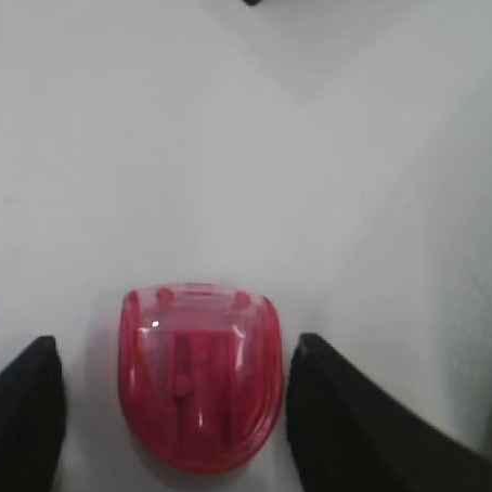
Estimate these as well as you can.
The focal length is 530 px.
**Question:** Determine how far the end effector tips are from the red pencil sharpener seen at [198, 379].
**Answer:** The red pencil sharpener seen at [198, 379] is 0.009 m away.

